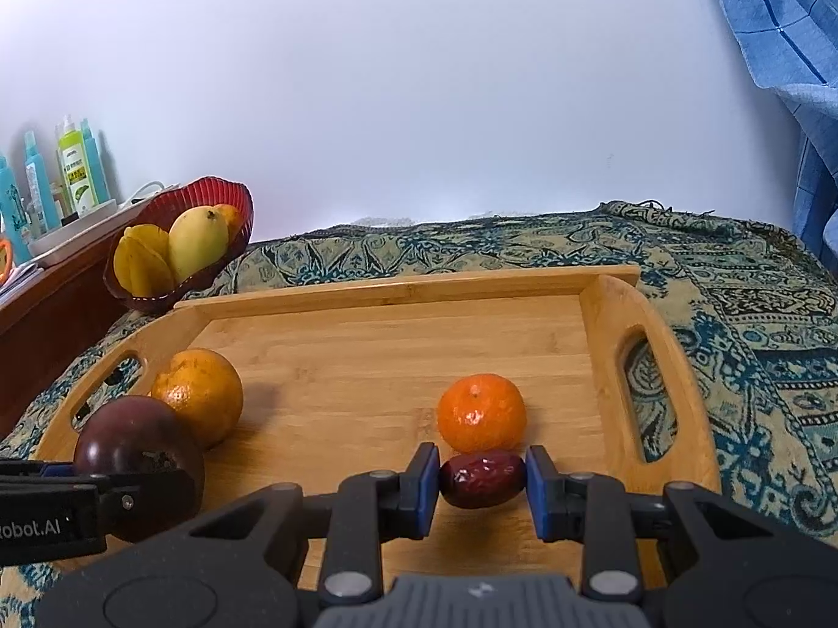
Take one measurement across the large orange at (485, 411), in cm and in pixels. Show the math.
Physical size ≈ 3.6 cm
Opposite edges: (437, 416), (525, 408)
Apparent size = √((525 − 437)² + (416 − 408)²) = 88 px
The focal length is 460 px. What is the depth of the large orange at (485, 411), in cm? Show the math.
Distance = focal length × physical size ÷ apparent size = 460 × 3.6 ÷ 88 = 18.8 cm
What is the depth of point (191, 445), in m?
0.171
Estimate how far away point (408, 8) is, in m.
0.478
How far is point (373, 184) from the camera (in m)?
0.617
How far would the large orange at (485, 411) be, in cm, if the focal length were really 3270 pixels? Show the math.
Distance = focal length × physical size ÷ apparent size = 3270 × 3.6 ÷ 88 = 133.8 cm
